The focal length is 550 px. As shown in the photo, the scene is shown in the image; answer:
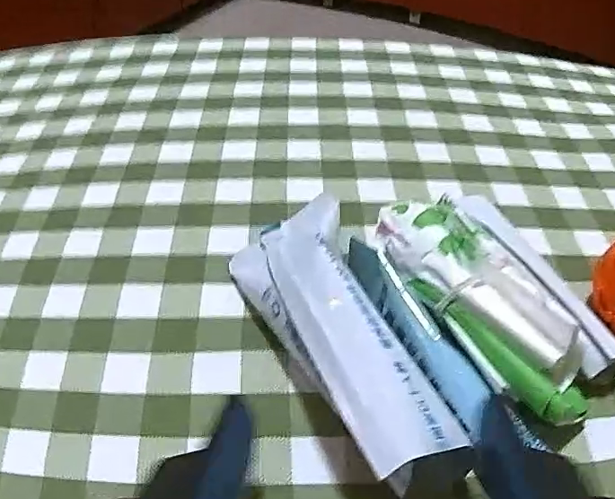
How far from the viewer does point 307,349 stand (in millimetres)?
139

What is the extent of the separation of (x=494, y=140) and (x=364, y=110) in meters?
0.07

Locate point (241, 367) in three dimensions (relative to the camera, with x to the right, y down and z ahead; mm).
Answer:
(-20, 35, 162)

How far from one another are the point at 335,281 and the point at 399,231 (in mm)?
32

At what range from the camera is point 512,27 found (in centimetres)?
159.5

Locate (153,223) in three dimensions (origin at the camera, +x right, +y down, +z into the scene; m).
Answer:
(-0.059, -0.010, 0.207)

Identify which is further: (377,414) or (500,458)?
(377,414)

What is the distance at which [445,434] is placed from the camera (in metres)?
0.12

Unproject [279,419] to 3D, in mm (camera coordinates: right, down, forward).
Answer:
(-8, 47, 149)

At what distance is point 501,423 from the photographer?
0.331ft

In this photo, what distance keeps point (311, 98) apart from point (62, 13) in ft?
4.02

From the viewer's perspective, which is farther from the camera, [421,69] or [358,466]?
[421,69]

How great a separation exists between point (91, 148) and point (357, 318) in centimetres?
17.0

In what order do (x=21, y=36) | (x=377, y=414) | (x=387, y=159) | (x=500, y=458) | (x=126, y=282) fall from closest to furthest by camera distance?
(x=500, y=458) < (x=377, y=414) < (x=126, y=282) < (x=387, y=159) < (x=21, y=36)

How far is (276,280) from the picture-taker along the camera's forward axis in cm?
15.9

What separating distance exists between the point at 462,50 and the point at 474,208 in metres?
0.17

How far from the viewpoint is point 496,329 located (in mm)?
143

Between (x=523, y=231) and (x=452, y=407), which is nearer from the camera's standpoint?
(x=452, y=407)

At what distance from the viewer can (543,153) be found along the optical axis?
0.25m

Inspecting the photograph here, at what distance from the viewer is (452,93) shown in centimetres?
28.4

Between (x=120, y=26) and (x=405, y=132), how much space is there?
1426 mm

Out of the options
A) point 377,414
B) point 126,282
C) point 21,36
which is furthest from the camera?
point 21,36

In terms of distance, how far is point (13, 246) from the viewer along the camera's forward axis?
19.9 centimetres
